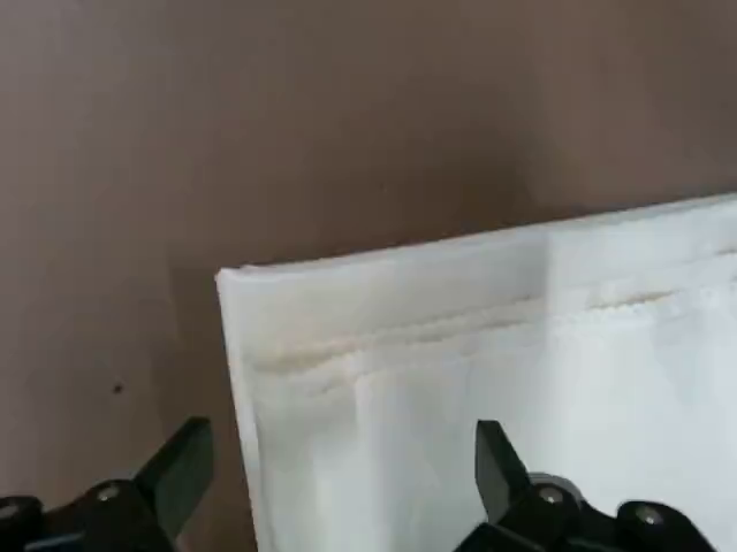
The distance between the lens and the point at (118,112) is 18.1 centimeters.
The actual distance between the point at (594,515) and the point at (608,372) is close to 14.1 centimeters.
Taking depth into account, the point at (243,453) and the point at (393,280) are 9.7 centimeters apart.
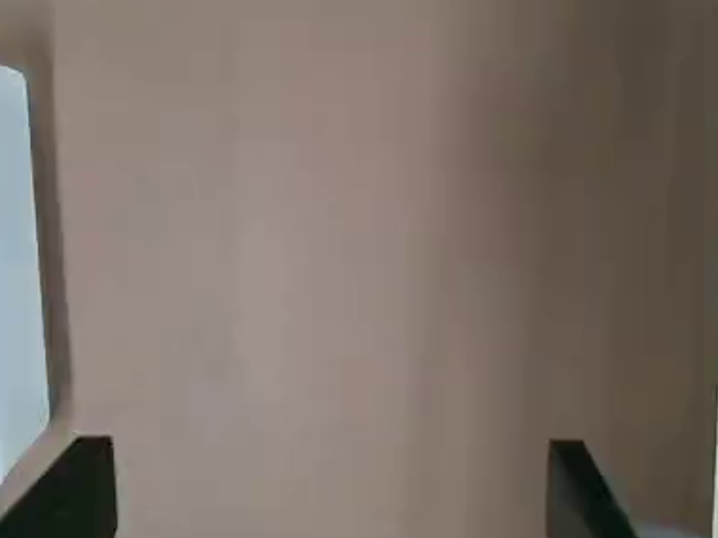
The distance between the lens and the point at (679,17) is 56.0 centimeters.
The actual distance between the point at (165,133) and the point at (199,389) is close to 21.8 centimeters.
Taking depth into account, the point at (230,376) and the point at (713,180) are 43.1 centimeters apart.
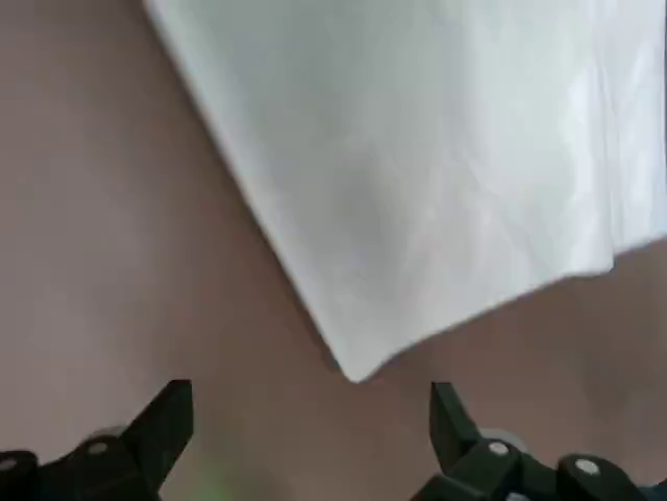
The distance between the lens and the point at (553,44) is 34.2 centimeters.
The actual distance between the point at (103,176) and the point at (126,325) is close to 14.8 centimeters.
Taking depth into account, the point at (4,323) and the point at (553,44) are 55.6 centimeters apart.
